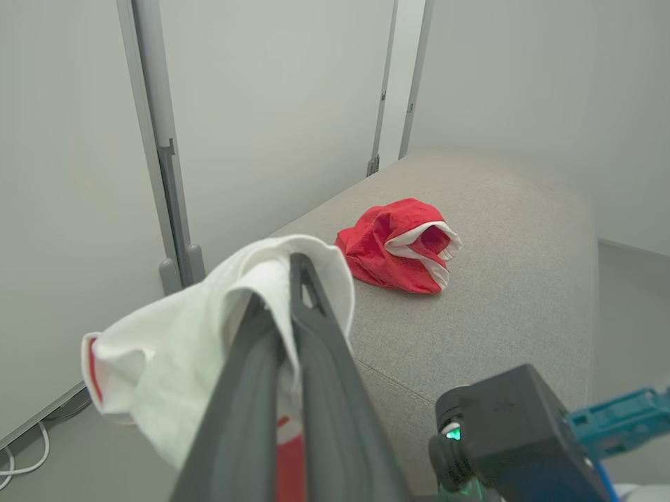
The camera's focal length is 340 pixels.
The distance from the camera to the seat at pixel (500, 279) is 55 cm.
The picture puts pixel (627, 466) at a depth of 70 cm.
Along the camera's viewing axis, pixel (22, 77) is 40 cm out.
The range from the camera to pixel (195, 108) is 67 cm.
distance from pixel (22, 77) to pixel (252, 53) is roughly 47 cm
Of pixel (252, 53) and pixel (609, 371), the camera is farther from pixel (609, 371).
